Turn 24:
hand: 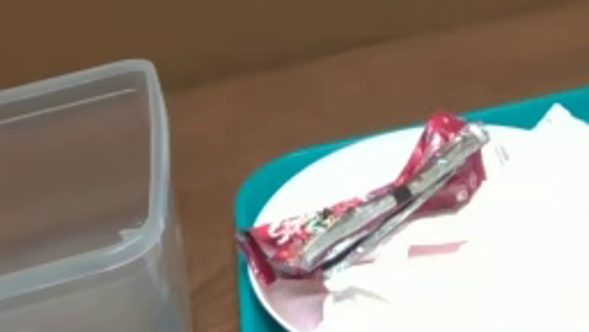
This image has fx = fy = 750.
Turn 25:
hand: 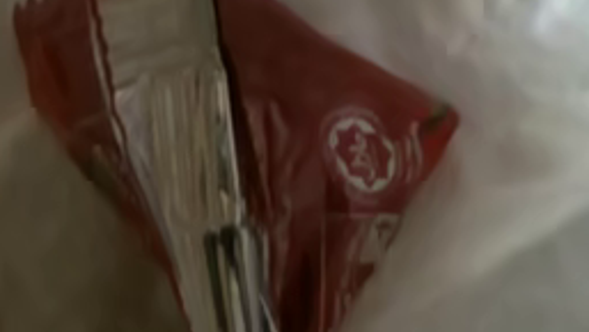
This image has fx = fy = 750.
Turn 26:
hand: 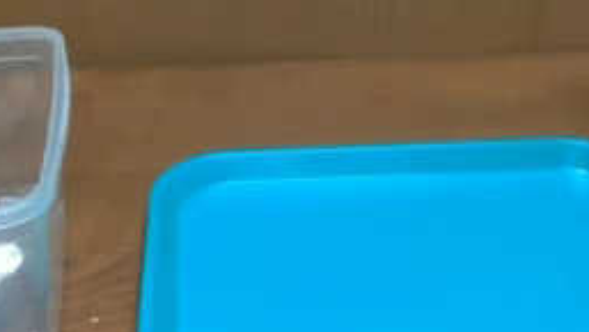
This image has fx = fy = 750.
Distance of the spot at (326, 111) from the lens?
54.5 cm
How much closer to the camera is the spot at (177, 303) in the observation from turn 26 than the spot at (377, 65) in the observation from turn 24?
22.4 cm
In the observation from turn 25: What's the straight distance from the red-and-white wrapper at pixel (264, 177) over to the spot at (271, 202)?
0.3 cm
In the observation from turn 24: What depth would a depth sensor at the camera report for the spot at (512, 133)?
38.8 cm
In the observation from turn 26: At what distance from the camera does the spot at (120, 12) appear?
58.8 cm
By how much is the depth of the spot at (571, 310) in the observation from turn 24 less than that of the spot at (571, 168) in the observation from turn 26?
17.4 cm
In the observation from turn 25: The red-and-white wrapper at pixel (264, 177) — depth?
8.2 cm
